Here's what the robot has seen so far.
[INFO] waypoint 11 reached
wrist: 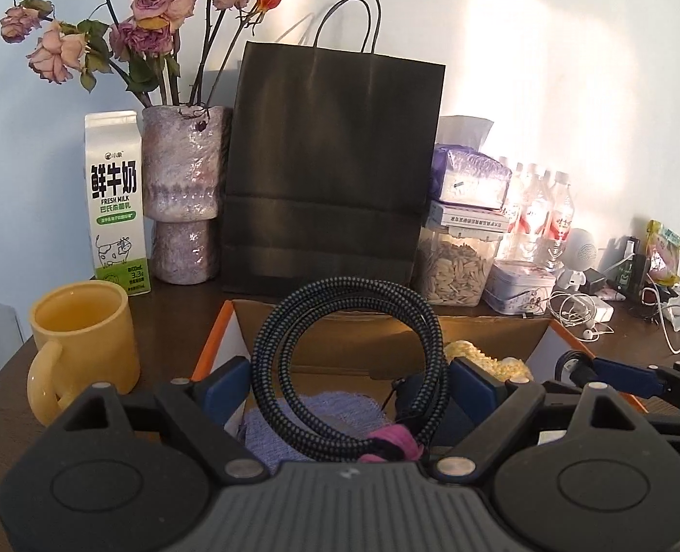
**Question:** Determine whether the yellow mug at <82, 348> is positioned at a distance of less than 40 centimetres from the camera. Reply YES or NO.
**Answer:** YES.

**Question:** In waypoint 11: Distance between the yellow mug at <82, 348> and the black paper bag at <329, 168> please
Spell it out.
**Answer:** Thirty-four centimetres.

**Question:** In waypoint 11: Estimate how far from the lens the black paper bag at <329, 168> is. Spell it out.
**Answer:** Forty-four centimetres.

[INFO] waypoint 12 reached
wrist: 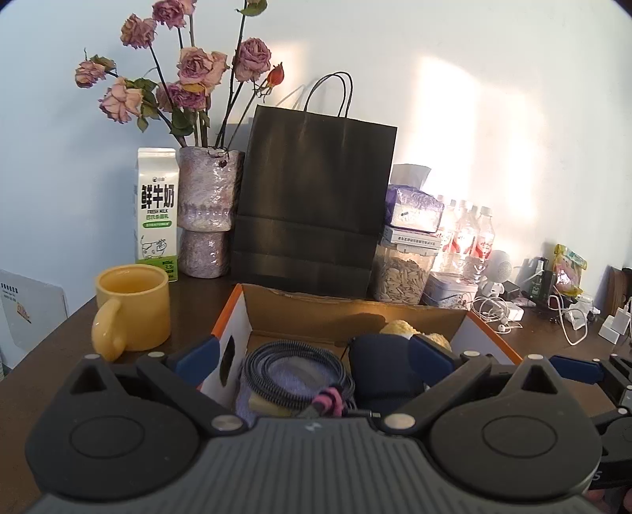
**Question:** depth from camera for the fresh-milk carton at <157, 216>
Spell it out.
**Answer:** Forty-four centimetres.

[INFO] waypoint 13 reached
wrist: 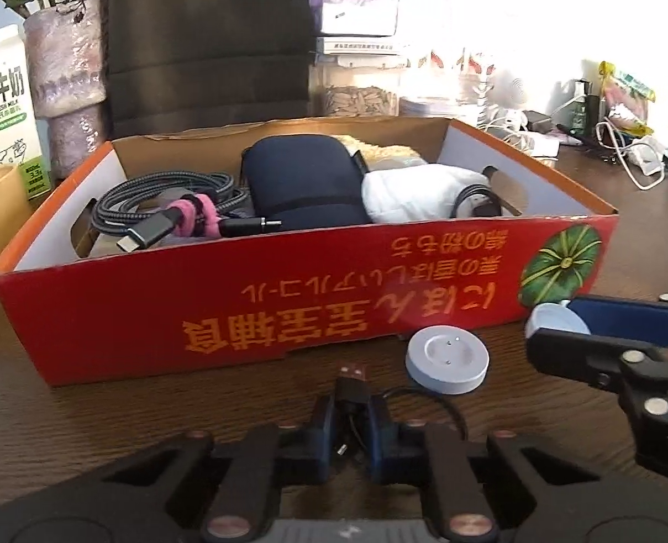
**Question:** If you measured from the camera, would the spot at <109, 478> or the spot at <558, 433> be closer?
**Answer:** The spot at <109, 478>.

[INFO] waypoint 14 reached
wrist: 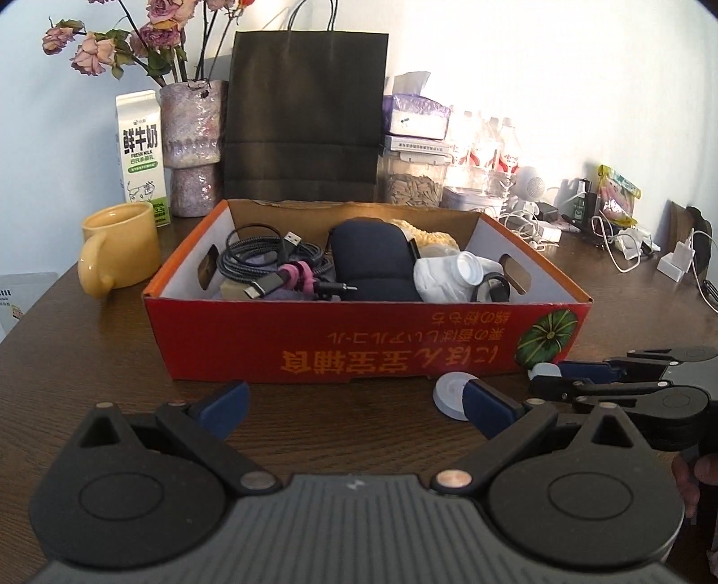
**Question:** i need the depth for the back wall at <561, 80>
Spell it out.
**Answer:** Fifty-five centimetres.

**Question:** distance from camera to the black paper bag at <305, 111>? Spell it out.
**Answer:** Forty-seven centimetres.

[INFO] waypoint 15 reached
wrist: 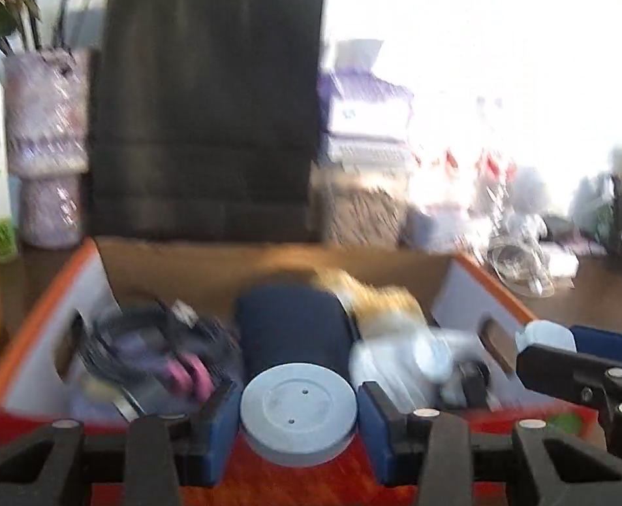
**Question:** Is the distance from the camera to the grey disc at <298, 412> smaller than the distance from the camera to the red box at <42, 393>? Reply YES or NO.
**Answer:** YES.

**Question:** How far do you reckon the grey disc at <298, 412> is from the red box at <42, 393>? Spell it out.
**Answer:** Nineteen centimetres.

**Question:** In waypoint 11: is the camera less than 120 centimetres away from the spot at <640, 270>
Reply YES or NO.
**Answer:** YES.

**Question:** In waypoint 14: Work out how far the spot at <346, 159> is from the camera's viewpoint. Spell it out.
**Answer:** Fifty-one centimetres.

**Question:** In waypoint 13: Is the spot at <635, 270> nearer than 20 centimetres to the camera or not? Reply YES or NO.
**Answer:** NO.

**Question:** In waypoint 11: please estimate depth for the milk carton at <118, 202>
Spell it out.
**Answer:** Thirty-seven centimetres.

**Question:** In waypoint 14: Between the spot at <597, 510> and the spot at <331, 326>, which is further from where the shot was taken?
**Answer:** The spot at <331, 326>.

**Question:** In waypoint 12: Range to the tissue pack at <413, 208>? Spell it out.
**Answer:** Forty-nine centimetres.

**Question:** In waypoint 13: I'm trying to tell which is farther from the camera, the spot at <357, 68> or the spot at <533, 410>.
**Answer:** The spot at <357, 68>.

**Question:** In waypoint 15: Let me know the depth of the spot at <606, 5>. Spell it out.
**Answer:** Sixty-six centimetres.

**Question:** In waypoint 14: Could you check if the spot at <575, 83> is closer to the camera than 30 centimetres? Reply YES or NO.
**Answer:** NO.

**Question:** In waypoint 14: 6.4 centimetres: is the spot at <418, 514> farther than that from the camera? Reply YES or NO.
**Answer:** NO.

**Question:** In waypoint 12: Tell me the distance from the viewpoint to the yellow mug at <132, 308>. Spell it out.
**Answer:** Twenty-seven centimetres.

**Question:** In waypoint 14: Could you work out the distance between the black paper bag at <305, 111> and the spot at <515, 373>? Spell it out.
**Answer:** Forty-seven centimetres.

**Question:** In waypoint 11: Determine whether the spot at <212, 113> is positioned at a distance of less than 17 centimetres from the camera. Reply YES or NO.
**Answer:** NO.

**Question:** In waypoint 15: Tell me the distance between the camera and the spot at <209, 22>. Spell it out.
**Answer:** Fifty centimetres.

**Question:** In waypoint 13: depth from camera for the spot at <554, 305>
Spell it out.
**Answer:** Sixteen centimetres.

